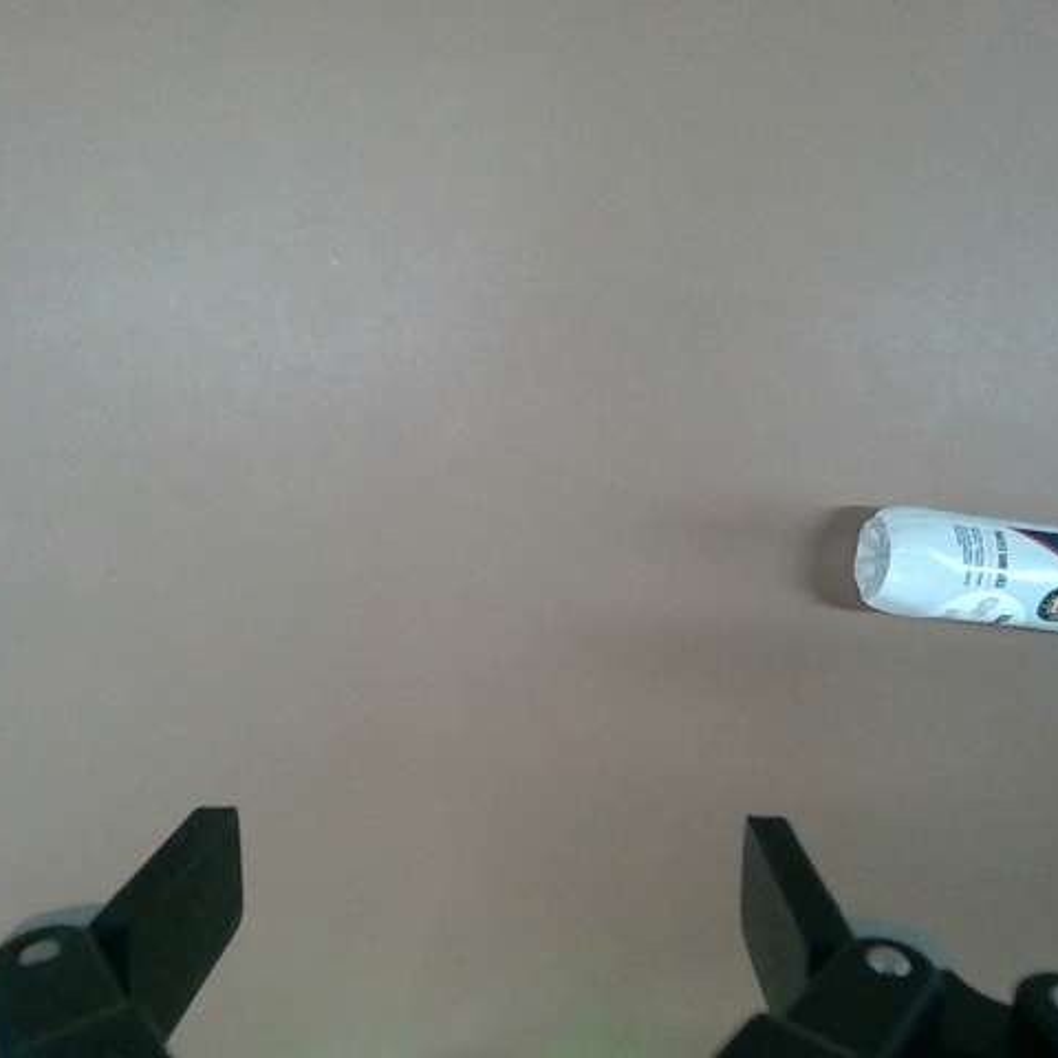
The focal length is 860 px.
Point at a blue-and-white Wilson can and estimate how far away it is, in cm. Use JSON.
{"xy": [929, 563], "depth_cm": 55.8}
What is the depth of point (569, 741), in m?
0.65
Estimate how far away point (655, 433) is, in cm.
61.0
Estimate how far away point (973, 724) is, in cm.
65.2
